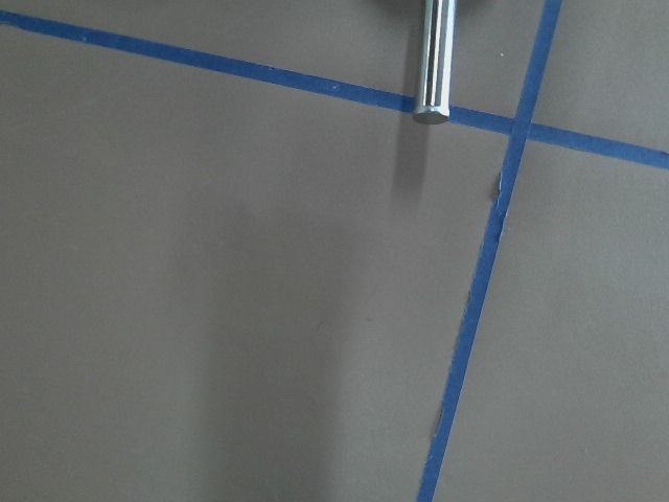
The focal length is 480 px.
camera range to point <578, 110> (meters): 0.30
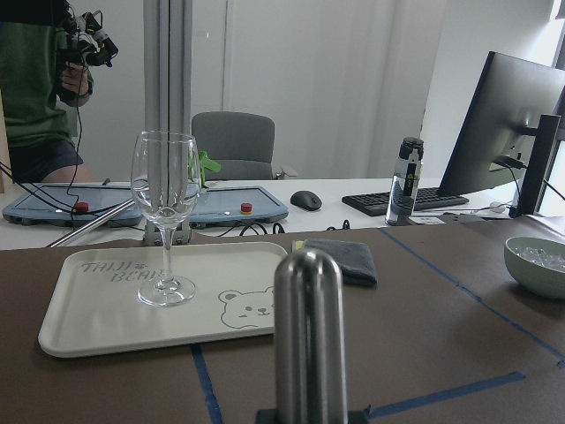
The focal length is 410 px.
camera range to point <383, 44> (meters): 2.71
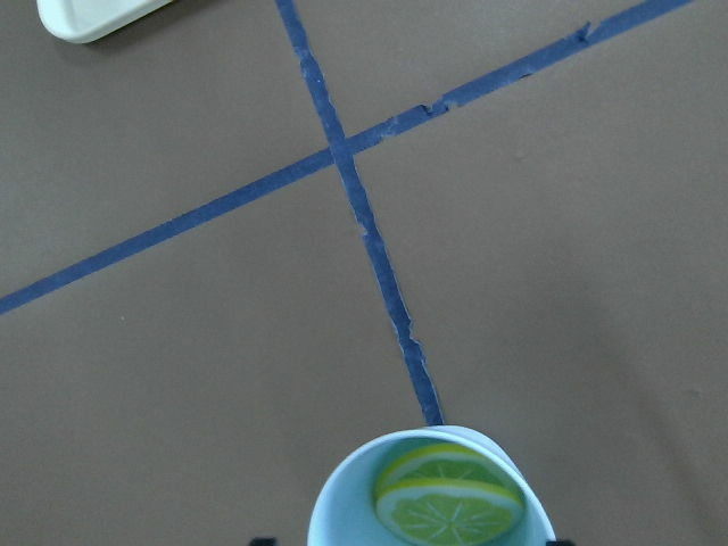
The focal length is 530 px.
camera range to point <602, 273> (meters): 0.24
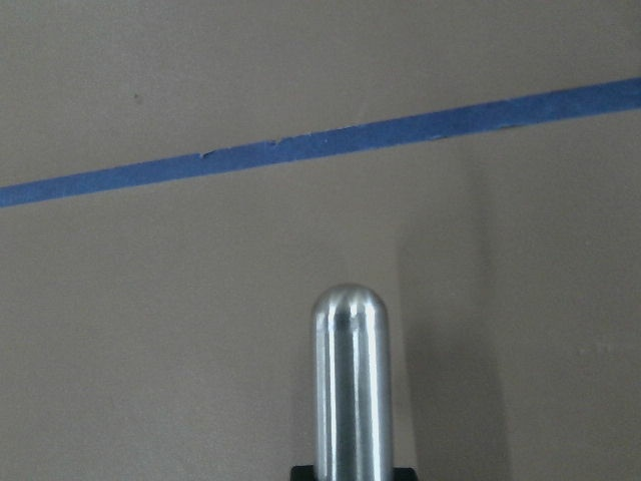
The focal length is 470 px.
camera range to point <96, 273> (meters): 0.22
